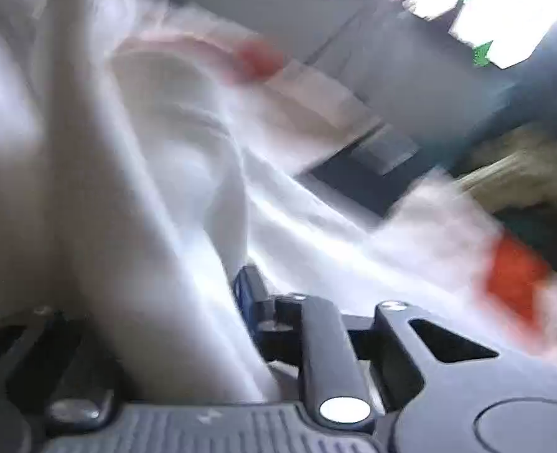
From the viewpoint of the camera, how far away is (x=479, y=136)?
5.065 feet

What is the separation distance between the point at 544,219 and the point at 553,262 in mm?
127

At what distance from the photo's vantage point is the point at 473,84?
1.61 m

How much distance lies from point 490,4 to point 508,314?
167.2 cm

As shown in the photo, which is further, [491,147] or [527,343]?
[491,147]

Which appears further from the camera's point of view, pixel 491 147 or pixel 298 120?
pixel 491 147

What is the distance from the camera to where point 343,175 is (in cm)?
48.9

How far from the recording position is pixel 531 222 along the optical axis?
1.21m

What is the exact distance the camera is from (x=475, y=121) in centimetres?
157.4

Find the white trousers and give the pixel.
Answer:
(140, 168)

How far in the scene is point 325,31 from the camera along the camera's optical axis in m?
1.73

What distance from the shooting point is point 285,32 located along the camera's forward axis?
5.820ft

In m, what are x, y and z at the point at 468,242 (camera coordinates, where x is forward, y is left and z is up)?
(0.523, -0.227, -0.022)

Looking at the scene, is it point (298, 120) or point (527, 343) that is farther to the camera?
point (298, 120)

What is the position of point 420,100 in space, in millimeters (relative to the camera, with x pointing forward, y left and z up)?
(1669, -549, 464)

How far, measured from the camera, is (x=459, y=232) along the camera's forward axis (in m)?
0.53

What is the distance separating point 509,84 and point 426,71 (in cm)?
33.0

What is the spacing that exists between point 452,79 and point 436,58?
9.8cm
